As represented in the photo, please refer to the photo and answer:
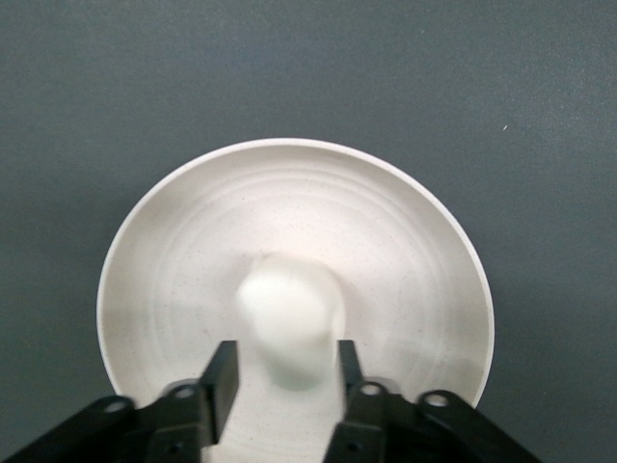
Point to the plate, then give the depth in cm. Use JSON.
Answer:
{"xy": [174, 251], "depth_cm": 19.7}

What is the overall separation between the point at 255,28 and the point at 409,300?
0.510 ft

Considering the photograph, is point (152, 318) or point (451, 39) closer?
point (451, 39)

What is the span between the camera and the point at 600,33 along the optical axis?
0.551 feet

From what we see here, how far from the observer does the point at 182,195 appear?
185 mm

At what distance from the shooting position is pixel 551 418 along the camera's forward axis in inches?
8.24

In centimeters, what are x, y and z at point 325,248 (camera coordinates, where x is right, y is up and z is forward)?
(0.7, -0.7, 19.4)

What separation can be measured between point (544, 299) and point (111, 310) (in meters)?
0.225

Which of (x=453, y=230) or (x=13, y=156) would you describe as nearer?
(x=453, y=230)

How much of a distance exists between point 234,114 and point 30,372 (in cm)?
20.5

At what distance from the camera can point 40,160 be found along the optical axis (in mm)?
201

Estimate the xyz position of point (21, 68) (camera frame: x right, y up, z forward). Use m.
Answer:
(-0.149, 0.086, 0.191)

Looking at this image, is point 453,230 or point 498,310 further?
point 498,310

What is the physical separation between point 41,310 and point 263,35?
0.201m

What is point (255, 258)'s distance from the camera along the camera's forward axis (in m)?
0.199

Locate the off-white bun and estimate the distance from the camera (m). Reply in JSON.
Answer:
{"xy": [287, 313], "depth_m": 0.192}

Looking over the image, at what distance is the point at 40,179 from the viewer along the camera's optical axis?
0.203 meters

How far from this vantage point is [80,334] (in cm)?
22.2

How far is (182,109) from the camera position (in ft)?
0.621
